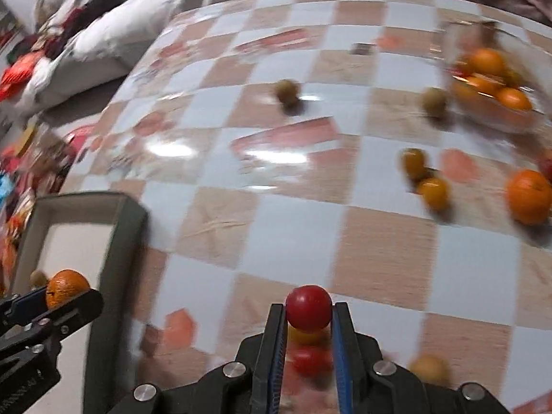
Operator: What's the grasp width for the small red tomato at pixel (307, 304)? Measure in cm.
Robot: 1.9
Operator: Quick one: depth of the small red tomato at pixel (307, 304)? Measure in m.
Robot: 0.114
